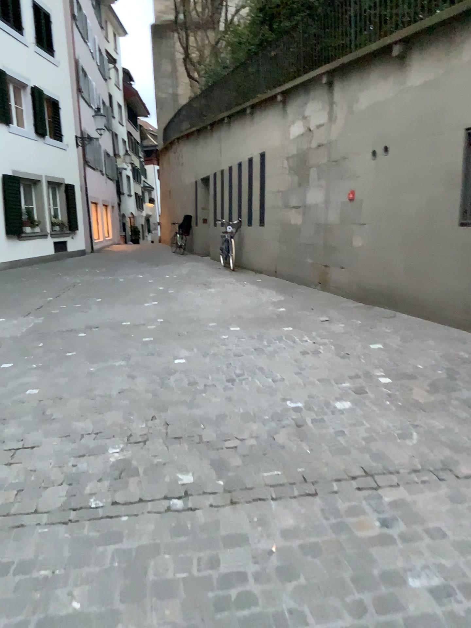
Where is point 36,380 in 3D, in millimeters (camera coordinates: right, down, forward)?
(-1599, 592, 4199)

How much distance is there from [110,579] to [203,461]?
3.00ft

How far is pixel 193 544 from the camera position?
200 centimetres

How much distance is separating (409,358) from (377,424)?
1441mm

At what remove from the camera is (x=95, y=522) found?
219 cm

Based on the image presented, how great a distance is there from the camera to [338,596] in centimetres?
168

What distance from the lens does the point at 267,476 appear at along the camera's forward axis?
2.50 m

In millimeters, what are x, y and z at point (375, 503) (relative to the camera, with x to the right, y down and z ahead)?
(597, 830, 2201)

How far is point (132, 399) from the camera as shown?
365cm

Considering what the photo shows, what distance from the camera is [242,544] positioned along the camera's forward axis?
78.0 inches

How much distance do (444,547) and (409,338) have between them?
3.21 meters

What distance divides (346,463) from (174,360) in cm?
229

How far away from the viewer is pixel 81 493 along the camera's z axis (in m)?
2.44

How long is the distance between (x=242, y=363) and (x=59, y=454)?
187cm

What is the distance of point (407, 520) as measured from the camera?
2066 millimetres

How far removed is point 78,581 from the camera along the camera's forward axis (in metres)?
1.83

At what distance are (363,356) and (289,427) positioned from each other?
1.59 metres

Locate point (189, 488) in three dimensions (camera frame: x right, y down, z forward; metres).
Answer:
(-0.21, 0.85, 2.42)
